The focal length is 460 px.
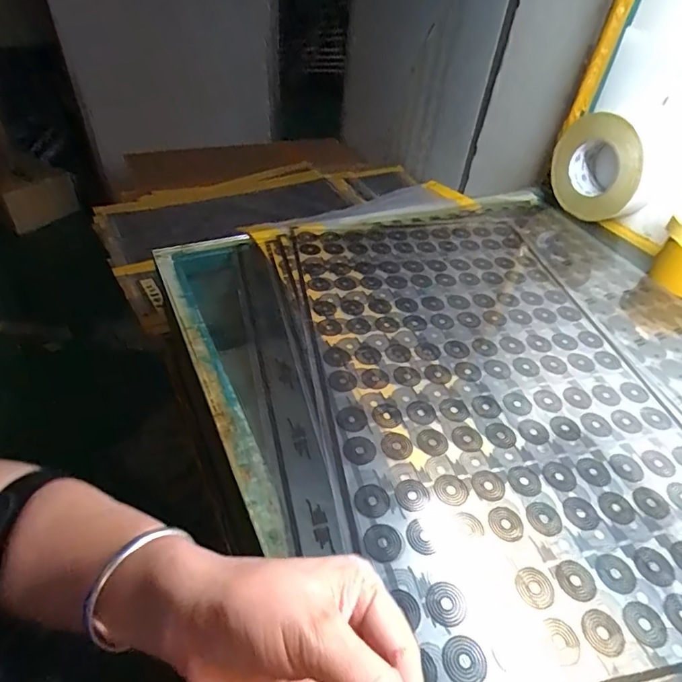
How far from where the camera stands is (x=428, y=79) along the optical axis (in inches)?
46.22

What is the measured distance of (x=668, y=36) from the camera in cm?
61.7

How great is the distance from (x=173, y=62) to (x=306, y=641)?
0.676 m

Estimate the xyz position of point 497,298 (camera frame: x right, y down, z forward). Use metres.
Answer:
(0.177, -0.048, 0.526)

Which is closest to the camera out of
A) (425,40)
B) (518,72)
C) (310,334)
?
(310,334)

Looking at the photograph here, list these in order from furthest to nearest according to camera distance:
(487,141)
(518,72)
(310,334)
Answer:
1. (487,141)
2. (518,72)
3. (310,334)

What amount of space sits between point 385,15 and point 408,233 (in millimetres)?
809

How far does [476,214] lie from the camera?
66.7 centimetres

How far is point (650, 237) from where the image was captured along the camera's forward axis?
67.1 centimetres

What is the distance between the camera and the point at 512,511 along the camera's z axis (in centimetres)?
33.2

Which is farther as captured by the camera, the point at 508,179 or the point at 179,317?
the point at 508,179

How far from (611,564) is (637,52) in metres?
0.674

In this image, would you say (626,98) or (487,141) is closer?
(626,98)

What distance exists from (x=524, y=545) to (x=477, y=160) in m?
0.922

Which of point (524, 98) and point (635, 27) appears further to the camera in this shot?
point (524, 98)

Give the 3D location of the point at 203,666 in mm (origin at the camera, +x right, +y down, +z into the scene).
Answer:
(-58, 138, 197)

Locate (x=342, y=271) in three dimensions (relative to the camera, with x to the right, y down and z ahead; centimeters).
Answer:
(0.2, -8.2, 54.3)

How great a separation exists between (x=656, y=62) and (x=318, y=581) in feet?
2.568

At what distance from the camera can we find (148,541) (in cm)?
23.3

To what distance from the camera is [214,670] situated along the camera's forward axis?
0.649 feet

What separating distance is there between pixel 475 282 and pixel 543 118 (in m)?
0.645

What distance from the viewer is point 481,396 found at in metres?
0.412

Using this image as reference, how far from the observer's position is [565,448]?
37.8cm
